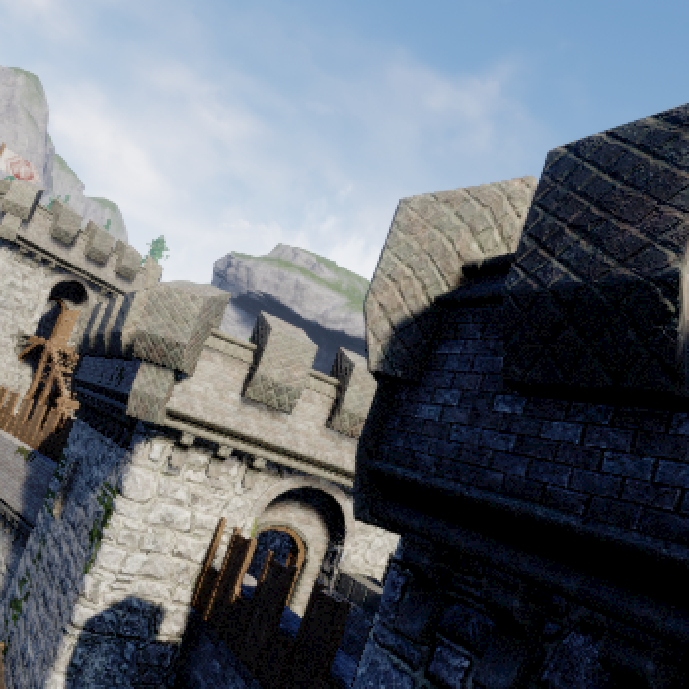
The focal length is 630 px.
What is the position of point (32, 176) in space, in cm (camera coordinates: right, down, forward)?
(-2155, -1141, 4388)

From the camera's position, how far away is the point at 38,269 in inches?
1452

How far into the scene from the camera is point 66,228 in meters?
36.9

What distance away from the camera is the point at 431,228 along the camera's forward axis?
6319 mm

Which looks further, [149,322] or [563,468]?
[149,322]

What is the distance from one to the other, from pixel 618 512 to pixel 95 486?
15.6 m

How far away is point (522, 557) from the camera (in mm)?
4351

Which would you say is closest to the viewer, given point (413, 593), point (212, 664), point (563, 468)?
point (563, 468)

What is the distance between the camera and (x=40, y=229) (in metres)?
36.1

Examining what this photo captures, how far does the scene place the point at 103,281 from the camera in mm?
40237

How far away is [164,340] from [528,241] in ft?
36.6

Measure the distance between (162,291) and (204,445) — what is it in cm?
389

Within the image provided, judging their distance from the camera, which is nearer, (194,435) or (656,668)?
(656,668)

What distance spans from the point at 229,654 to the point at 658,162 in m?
12.9

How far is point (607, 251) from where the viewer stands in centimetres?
403

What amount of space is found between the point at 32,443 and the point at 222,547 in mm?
19343

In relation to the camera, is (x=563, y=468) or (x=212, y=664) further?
(x=212, y=664)

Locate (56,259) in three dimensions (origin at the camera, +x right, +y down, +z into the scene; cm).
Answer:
(-1708, -489, 3735)

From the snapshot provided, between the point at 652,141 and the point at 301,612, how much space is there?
54.4 ft

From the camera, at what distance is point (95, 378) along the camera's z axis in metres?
19.7

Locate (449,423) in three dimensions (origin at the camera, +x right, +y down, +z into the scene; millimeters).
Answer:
(889, 693, 5391)

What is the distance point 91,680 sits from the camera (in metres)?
13.9

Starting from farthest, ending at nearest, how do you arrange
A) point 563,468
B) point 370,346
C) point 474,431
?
point 370,346
point 474,431
point 563,468
